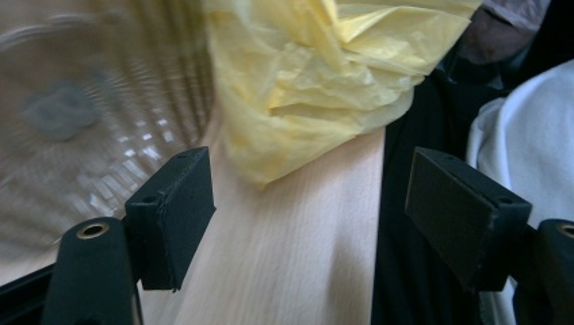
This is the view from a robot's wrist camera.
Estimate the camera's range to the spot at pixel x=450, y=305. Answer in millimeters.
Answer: 188 millimeters
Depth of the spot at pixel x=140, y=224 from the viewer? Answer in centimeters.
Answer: 7.1 centimeters
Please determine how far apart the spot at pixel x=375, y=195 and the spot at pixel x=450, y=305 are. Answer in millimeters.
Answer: 103 millimeters
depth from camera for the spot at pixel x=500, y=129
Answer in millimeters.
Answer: 215 millimeters
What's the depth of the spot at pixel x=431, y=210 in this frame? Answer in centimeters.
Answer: 9.2 centimeters
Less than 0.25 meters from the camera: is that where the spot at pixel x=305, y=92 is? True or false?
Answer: true
